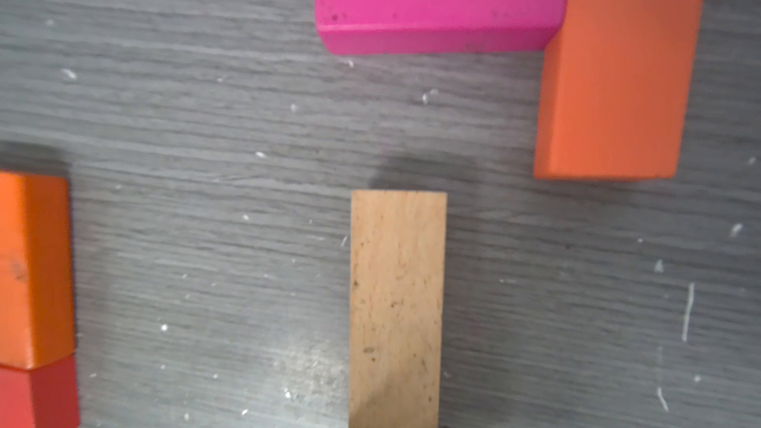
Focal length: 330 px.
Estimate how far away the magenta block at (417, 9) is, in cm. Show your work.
Actual size ≈ 5.9 cm
Edge pixels: (315, 9), (564, 9)
Apparent size = 564 - 315 = 249 px
Distance = focal length * actual size / apparent size = 330 * 5.9 / 249 = 7.8 cm
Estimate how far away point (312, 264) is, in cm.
10.7
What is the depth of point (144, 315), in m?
0.12
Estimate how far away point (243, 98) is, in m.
0.10
